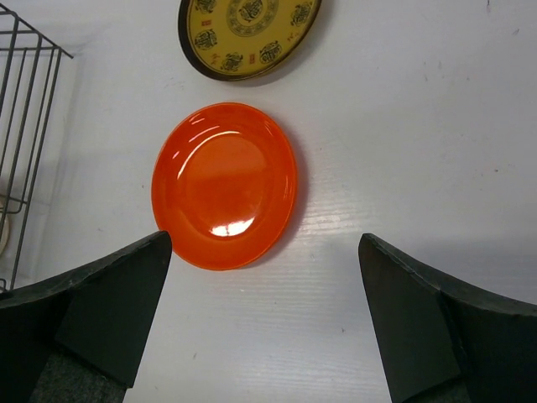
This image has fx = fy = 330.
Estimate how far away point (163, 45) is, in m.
0.359
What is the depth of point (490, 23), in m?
0.237
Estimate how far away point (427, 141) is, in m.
0.246
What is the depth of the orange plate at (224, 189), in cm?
29.6
